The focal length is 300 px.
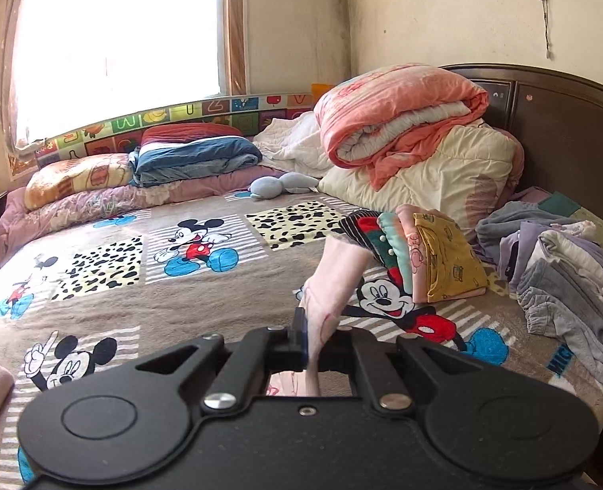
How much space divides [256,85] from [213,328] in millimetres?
1529

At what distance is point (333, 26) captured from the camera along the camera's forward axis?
155.1 centimetres

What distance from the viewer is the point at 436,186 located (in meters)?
0.745

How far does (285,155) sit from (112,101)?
110.3 cm

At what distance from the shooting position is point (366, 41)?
1.498m

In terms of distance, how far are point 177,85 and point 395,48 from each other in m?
1.273

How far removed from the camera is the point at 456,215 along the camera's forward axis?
700 millimetres

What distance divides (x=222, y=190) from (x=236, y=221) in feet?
1.136

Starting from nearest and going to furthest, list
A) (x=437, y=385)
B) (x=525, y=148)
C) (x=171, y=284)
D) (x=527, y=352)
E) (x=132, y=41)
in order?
1. (x=437, y=385)
2. (x=527, y=352)
3. (x=171, y=284)
4. (x=525, y=148)
5. (x=132, y=41)

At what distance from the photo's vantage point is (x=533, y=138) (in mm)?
734

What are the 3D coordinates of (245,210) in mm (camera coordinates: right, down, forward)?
(-189, -118, 987)

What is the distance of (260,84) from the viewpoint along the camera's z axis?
1.560m

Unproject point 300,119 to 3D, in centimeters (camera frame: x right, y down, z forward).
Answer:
(-1.0, -67.2, 148.7)

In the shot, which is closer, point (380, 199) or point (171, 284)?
point (171, 284)

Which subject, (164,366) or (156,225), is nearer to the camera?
(164,366)

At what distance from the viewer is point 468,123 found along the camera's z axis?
78.2 centimetres

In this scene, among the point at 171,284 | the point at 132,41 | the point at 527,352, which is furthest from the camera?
the point at 132,41

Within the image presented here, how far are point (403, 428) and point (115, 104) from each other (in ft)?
6.166

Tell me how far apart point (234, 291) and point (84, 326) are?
0.331 meters

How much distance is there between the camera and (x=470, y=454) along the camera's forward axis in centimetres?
3.9

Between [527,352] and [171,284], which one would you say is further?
[171,284]

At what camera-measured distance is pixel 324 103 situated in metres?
1.090

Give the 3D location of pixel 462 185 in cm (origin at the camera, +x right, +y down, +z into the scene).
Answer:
(44.1, -16.4, 71.8)
